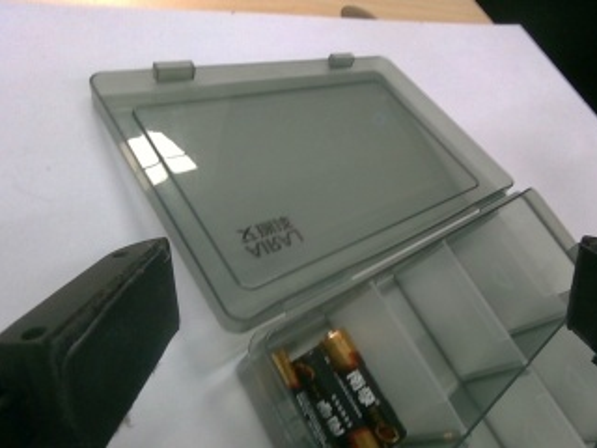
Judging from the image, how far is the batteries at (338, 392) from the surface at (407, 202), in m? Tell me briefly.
The straight-line distance between the batteries at (338, 392) and the surface at (407, 202) is 0.127 meters.
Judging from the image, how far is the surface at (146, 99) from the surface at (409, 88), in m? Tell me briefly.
The straight-line distance between the surface at (146, 99) and the surface at (409, 88) is 0.194 meters.
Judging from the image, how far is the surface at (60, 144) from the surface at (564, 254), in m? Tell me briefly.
The straight-line distance between the surface at (60, 144) and the surface at (564, 254) is 0.264 meters.
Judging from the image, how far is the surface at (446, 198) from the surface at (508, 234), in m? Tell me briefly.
The straight-line distance between the surface at (446, 198) and the surface at (508, 234) is 0.059 meters.
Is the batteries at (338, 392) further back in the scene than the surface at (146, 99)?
no
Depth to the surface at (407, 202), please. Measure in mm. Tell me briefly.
The surface at (407, 202) has a depth from the camera of 240 millimeters.
